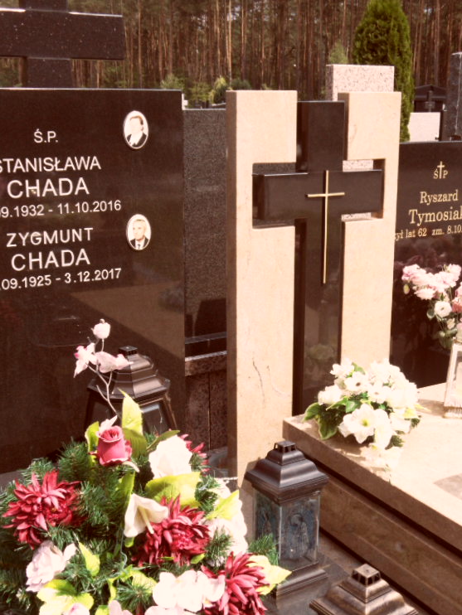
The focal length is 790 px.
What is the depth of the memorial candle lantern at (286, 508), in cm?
178.9
